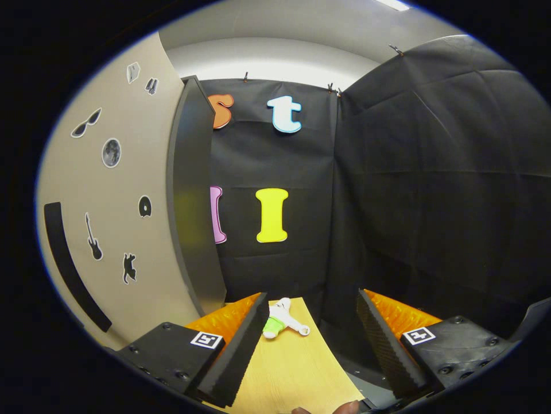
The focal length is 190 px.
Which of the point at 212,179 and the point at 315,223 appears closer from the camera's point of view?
the point at 212,179

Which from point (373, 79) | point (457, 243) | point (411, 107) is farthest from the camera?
point (373, 79)

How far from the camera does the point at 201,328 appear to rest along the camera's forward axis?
0.082 meters

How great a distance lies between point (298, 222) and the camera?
1024mm

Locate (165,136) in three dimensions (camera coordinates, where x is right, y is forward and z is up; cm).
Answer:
(-25.6, 33.3, 17.6)

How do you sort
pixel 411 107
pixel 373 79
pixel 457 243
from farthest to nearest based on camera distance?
pixel 373 79 > pixel 411 107 > pixel 457 243

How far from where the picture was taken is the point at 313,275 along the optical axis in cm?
107.9

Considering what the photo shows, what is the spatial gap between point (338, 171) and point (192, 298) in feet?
3.289

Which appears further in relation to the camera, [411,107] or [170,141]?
[411,107]

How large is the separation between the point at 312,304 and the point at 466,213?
112.9 centimetres

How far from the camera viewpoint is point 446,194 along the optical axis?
1.211 ft

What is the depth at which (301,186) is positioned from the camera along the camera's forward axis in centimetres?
101.5

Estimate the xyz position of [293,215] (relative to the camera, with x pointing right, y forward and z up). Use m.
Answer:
(0.099, 1.012, -0.052)

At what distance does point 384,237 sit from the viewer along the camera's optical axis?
652mm

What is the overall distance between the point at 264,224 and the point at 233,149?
47.3cm

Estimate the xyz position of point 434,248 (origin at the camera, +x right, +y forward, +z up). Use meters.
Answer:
(0.494, 0.406, -0.151)

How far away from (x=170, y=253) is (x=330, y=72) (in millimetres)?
1579

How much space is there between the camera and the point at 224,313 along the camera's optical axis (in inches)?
4.13

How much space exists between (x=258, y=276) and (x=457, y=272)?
0.940 meters

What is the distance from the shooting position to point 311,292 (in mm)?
1084

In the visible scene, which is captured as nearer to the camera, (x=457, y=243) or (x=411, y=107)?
(x=457, y=243)

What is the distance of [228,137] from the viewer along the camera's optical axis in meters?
0.873

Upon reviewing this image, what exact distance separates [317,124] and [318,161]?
0.277 m
